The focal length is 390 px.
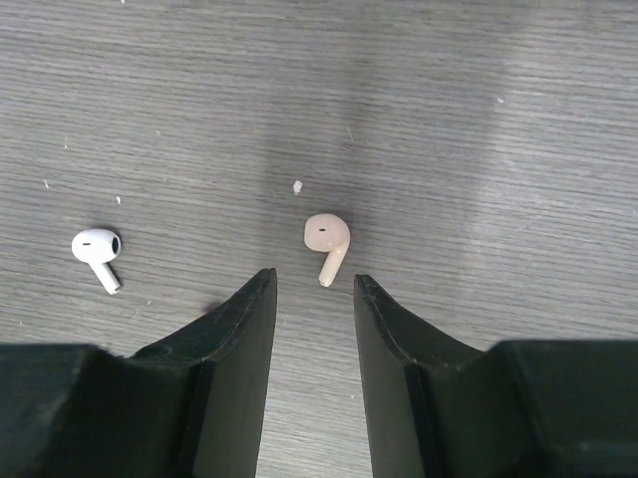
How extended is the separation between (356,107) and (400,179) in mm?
32

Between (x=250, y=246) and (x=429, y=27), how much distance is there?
4.24 inches

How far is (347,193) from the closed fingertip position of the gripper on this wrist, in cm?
3.9

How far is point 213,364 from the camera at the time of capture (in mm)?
67

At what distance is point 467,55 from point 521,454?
13.6 centimetres

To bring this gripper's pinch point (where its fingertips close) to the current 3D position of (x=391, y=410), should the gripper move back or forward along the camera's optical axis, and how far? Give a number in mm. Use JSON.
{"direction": "back", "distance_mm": 75}

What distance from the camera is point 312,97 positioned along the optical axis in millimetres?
147

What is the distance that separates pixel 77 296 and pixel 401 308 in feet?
0.527

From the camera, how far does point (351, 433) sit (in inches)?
7.49

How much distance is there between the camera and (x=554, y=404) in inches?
1.21

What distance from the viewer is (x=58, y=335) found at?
195 mm

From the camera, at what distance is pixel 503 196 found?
148 millimetres

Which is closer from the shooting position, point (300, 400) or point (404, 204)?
point (404, 204)

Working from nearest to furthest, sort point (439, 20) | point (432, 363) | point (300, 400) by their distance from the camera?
point (432, 363) → point (439, 20) → point (300, 400)

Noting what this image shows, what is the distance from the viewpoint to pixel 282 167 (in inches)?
6.14

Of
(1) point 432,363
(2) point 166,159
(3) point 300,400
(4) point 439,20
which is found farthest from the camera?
(3) point 300,400

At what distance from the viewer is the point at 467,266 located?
158mm

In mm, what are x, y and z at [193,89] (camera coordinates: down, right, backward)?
(-58, -49, -151)

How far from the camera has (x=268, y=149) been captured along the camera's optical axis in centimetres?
15.5

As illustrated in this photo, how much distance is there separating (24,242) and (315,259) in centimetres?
13.8

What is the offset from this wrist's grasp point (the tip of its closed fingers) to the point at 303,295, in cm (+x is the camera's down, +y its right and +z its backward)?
(0.7, -0.5, -2.2)

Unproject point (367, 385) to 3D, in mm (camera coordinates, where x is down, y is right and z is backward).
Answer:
(42, 13, -111)

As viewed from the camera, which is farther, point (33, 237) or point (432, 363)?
point (33, 237)

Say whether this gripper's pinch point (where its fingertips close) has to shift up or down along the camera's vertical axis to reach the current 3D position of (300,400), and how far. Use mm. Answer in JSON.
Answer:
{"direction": "down", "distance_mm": 61}

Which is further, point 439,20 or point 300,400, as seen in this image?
point 300,400

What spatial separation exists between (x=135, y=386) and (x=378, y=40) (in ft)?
0.444

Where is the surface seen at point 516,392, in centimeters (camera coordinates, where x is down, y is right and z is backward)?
(1.4, 1.8, -3.5)
